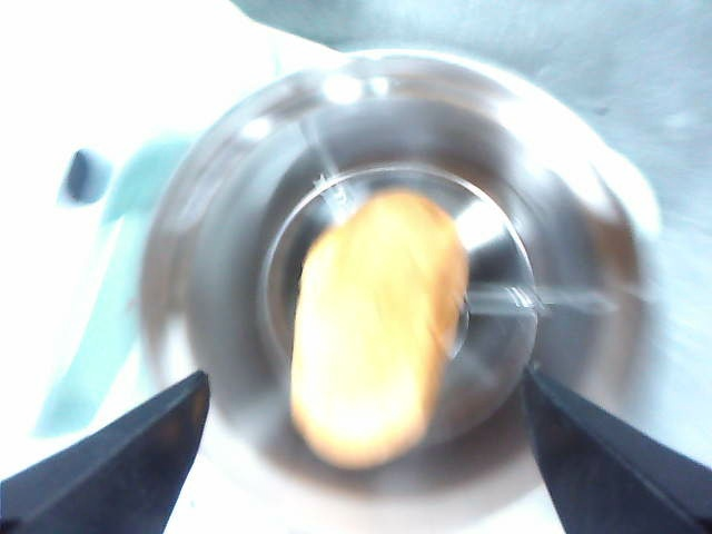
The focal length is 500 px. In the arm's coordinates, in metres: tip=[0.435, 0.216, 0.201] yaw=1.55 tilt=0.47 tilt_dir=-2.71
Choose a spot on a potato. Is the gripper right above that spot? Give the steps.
Potato: at (378, 323)
Where the gripper would land: (388, 367)
Offset right in the picture ≈ -0.002 m
Offset up in the picture ≈ 0.014 m
Picture right, in the arm's axes = (cos(yaw), sin(yaw)) = (cos(1.55), sin(1.55)) = (0.021, 1.000)
Picture up, in the arm's axes = (-sin(yaw), cos(yaw)) = (-1.000, 0.021)
Move = offset right × picture right + offset up × picture up = -0.002 × (0.021, 1.000) + 0.014 × (-1.000, 0.021) = (-0.014, -0.002) m
Target = tip + move = (0.435, 0.216) + (-0.014, -0.002) = (0.421, 0.214) m
Length of the move = √((-0.014)² + (-0.002)²) = 0.014 m
Lined up (within 0.02 m)? 0.014 < 0.02, so yes
